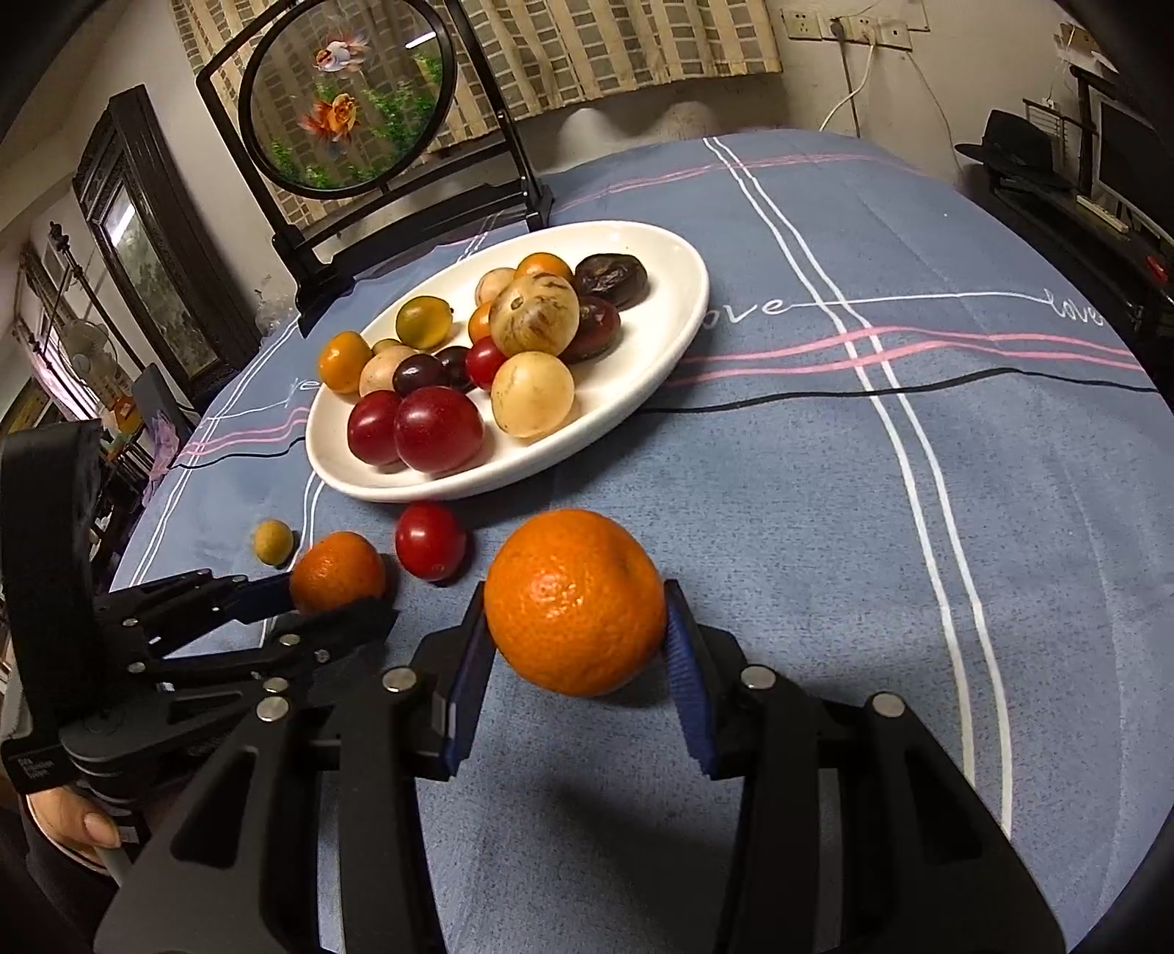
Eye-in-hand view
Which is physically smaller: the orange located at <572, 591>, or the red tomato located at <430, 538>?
red tomato

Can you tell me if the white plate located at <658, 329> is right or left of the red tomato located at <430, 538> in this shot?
right

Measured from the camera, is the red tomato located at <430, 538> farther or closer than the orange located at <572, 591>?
farther

